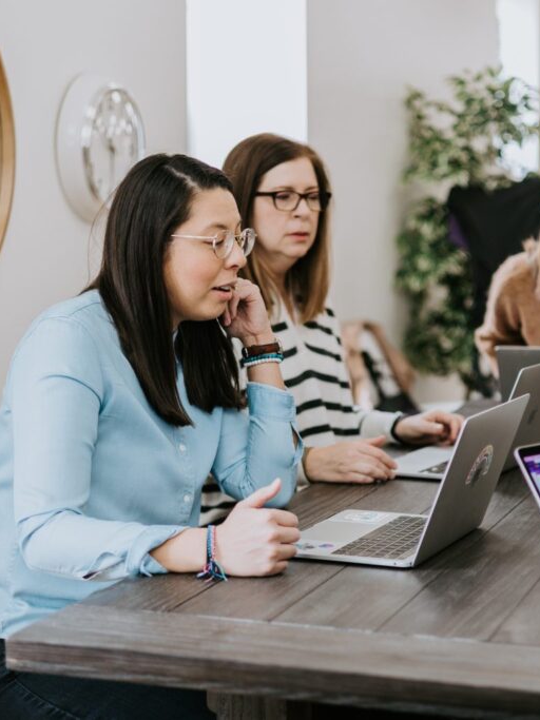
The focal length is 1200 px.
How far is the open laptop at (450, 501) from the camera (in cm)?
176.4
